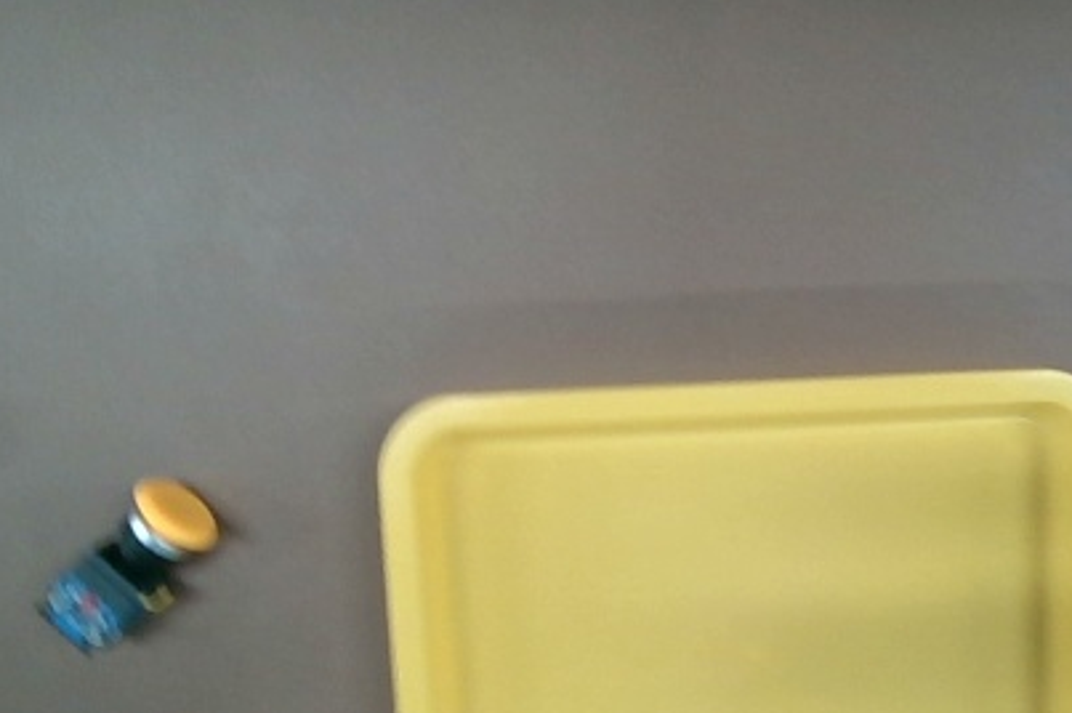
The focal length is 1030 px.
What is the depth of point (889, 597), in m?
0.50
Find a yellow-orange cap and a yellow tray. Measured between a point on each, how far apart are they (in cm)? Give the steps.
Yellow-orange cap: pixel (179, 517), depth ≈ 46.9 cm
Yellow tray: pixel (687, 610), depth ≈ 49.6 cm
Offset across the image ≈ 23.8 cm
Depth offset = 49.6 - 46.9 = 2.7 cm
Distance = sqrt(offset across the image^2 + depth offset^2) = sqrt(23.8^2 + 2.7^2) = 24.0 cm
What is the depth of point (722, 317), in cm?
48.4
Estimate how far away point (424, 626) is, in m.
0.47
